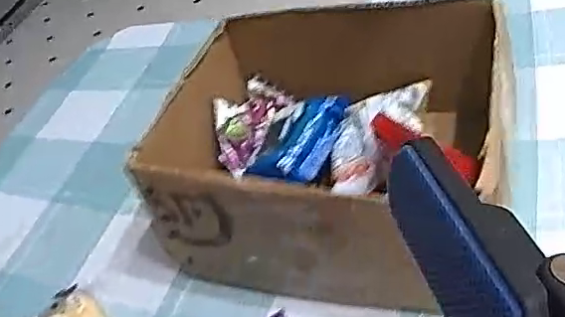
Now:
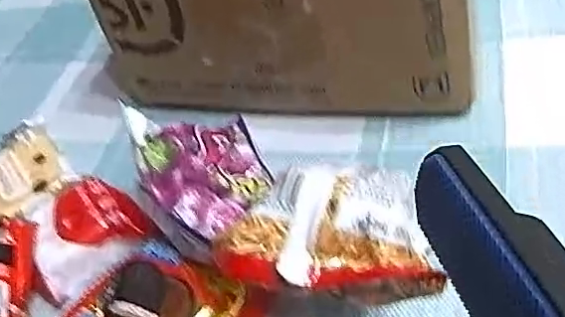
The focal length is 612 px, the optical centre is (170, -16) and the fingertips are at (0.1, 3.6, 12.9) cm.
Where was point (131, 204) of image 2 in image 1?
out of view
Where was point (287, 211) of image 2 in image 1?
out of view
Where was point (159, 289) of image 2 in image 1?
out of view
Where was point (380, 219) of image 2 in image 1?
out of view
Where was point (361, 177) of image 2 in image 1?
out of view
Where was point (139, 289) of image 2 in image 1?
out of view
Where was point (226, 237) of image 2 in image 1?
out of view
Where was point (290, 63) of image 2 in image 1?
[331, 270]
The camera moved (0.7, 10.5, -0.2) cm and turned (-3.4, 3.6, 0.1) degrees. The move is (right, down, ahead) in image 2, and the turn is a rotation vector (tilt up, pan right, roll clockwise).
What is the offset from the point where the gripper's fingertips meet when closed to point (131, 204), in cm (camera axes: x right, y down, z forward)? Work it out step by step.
Match in image 1: out of view, so can't triangulate
Depth ≈ 32.7 cm
Right of the camera ≈ -2.2 cm
Down from the camera ≈ 12.3 cm
Offset = (right, down, depth) - fingertips = (-2.2, 12.3, 32.7) - (0.1, 3.6, 12.9) = (-2.3, 8.7, 19.8) cm
Between the fingers? no
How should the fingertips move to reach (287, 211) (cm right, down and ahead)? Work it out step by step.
Match in image 1: out of view, so can't triangulate
Depth ≈ 22.1 cm
Right of the camera ≈ 4.5 cm
Down from the camera ≈ 8.7 cm
Offset = (right, down, depth) - fingertips = (4.5, 8.7, 22.1) - (0.1, 3.6, 12.9) = (4.4, 5.1, 9.2) cm
Between the fingers? no
